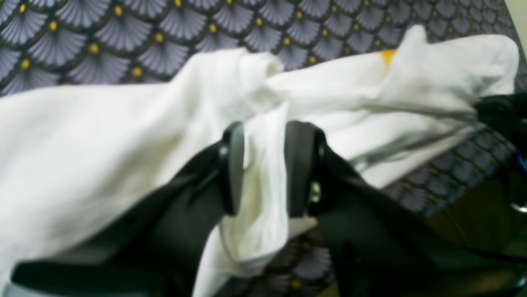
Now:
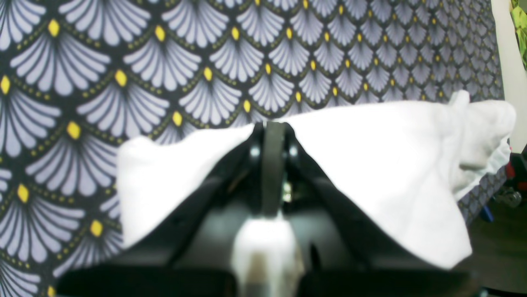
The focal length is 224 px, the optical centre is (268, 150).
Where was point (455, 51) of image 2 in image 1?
out of view
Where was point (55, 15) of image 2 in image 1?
moved
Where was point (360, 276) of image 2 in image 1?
on the gripper
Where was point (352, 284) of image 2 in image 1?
on the gripper
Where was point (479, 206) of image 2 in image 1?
[493, 159]
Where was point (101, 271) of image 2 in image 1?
on the gripper
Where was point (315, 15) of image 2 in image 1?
out of view
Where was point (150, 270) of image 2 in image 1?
on the gripper
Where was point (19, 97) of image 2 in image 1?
out of view
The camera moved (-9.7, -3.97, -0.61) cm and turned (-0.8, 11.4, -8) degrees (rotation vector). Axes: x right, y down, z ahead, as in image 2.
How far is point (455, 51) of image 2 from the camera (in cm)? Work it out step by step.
Same point in image 1: out of view, so can't triangulate
Depth by eye ≈ 27.7 cm
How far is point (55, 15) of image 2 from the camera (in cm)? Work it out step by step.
Same point in image 1: it moved, so can't triangulate
Depth by eye ≈ 8.5 cm
